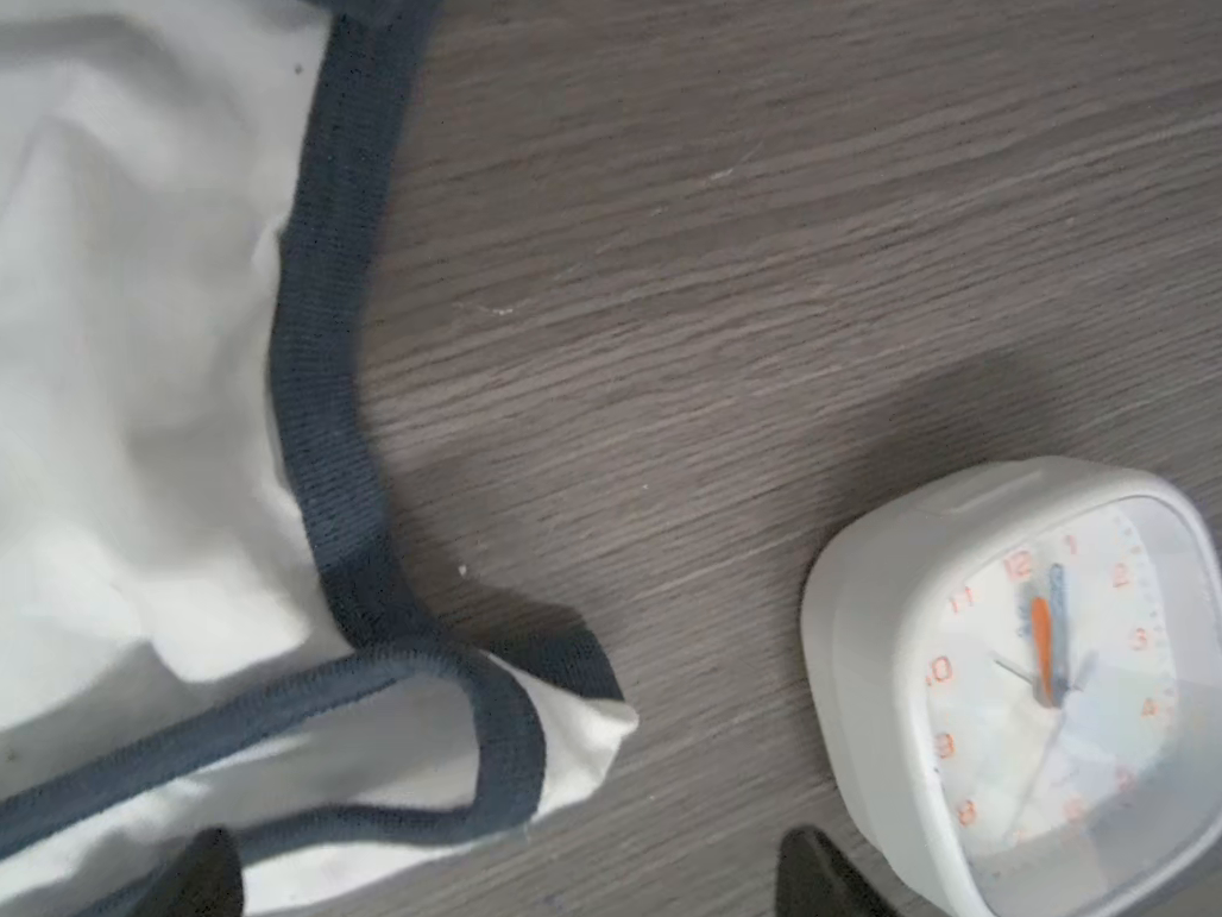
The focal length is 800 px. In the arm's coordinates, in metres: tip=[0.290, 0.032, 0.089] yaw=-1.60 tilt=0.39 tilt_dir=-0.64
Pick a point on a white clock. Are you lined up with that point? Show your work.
White clock: at (1031, 689)
Spot straight below the gripper: (438, 619)
Offset right in the picture ≈ 0.132 m
Offset up in the picture ≈ -0.022 m
Picture right, in the arm's axes = (cos(yaw), sin(yaw)) = (cos(-1.60), sin(-1.60)) = (-0.029, -1.000)
Picture up, in the arm's axes = (-sin(yaw), cos(yaw)) = (1.000, -0.029)
Move = offset right · picture right + offset up · picture up = 0.132 · (-0.029, -1.000) + (-0.022) · (1.000, -0.029) = (-0.026, -0.131) m
New position = tip + move = (0.290, 0.032) + (-0.026, -0.131) = (0.264, -0.099) m
Distance to move = √((-0.026)² + (-0.131)²) = 0.134 m
Lined up (within 0.02 m)? 0.134 ≥ 0.02, so no
